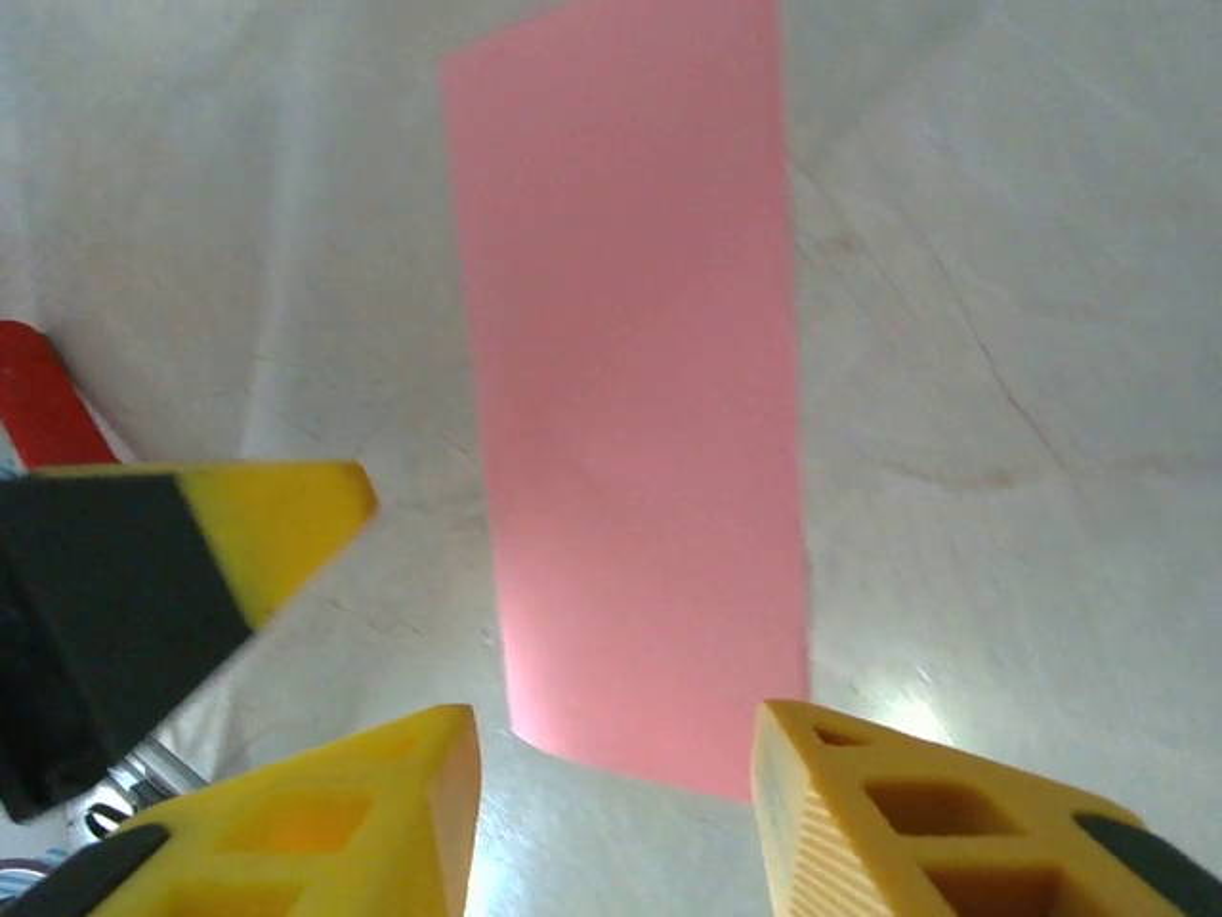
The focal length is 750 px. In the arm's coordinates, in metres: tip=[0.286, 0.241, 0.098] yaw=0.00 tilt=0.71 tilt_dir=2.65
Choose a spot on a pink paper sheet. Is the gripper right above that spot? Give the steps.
Pink paper sheet: pixel (613, 125)
Spot straight below the gripper: (855, 576)
Gap right in the picture ≈ -0.058 m
Gap up in the picture ≈ 0.102 m
Picture right, in the arm's axes = (cos(yaw), sin(yaw)) = (cos(0.00), sin(0.00)) = (1.000, 0.000)
Picture up, in the arm's axes = (-sin(yaw), cos(yaw)) = (0.000, 1.000)
Move = gap right × picture right + gap up × picture up = -0.058 × (1.000, 0.000) + 0.102 × (0.000, 1.000) = (-0.058, 0.102) m
Goal = tip + move = (0.286, 0.241) + (-0.058, 0.102) = (0.228, 0.343) m
Length of the move = √((-0.058)² + 0.102²) = 0.117 m
Lined up (within 0.02 m)? 0.117 ≥ 0.02, so no
